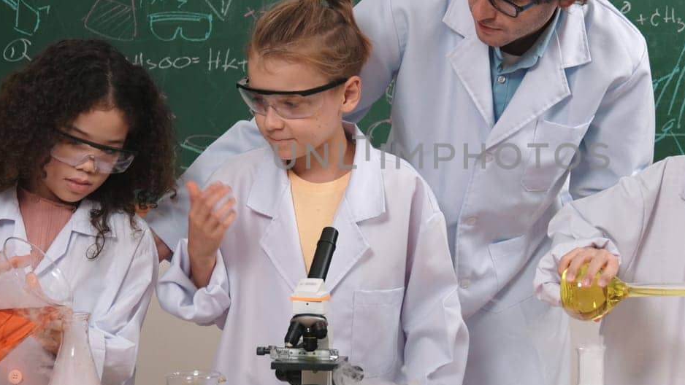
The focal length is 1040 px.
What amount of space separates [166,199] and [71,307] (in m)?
0.59

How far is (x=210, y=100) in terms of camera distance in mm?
3547

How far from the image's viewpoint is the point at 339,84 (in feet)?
7.21

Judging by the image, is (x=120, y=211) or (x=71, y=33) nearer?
(x=120, y=211)

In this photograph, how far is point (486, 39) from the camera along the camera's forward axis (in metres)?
2.19

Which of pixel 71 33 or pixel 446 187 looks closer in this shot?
pixel 446 187

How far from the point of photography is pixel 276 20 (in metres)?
2.18

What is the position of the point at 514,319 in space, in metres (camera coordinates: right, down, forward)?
(0.42, 0.31, 2.53)

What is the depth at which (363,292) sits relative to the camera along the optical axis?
2.17m

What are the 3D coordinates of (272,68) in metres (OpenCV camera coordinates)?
(-0.14, -0.26, 2.15)

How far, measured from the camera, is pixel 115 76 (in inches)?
89.9

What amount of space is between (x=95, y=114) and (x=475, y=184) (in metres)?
0.86

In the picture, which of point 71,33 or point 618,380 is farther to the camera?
point 71,33

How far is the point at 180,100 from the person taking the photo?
3.56 meters

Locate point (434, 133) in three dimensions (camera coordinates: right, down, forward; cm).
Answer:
(22, -14, 247)

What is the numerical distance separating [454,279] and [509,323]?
0.39 metres

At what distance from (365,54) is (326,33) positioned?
131 mm

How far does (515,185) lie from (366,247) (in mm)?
448

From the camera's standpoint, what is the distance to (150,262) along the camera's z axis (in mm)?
2239

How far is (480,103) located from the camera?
238cm

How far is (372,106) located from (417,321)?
1391 millimetres
